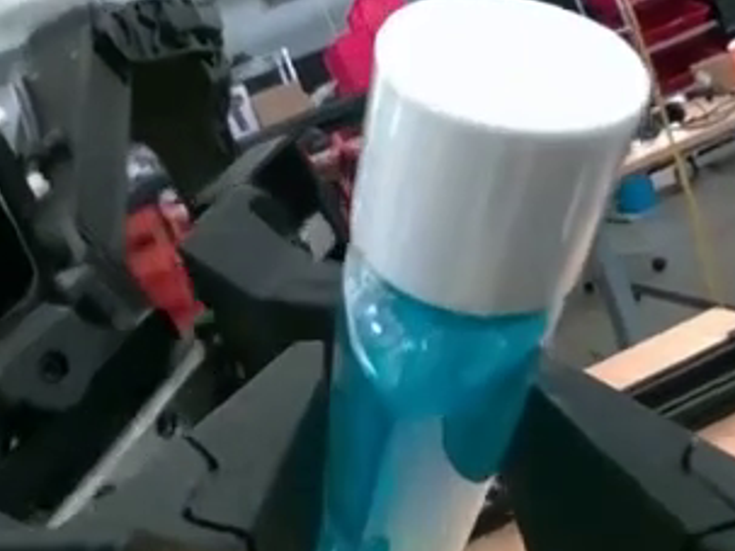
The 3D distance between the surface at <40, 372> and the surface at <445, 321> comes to 4.6 in.
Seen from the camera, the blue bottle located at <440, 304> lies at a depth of 2.6 in.
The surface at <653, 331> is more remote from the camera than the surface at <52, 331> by 106.1 in.
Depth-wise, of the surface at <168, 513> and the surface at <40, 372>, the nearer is the surface at <168, 513>.
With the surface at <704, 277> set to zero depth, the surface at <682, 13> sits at 33.9 in.
